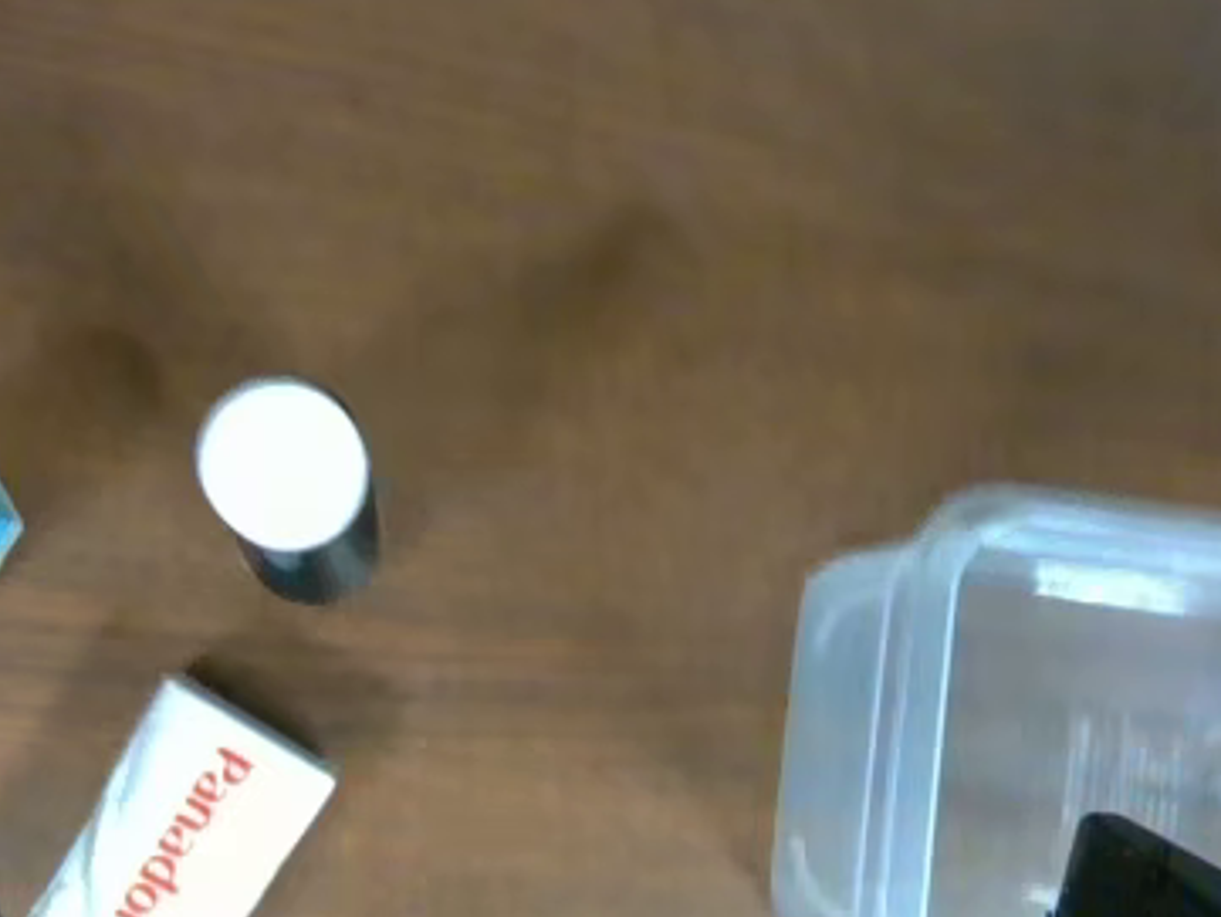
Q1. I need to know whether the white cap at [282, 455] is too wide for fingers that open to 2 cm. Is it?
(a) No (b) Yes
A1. (b) Yes

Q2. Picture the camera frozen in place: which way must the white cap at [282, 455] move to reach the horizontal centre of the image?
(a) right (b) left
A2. (a) right

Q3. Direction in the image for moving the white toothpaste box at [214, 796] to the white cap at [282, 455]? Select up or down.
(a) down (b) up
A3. (b) up

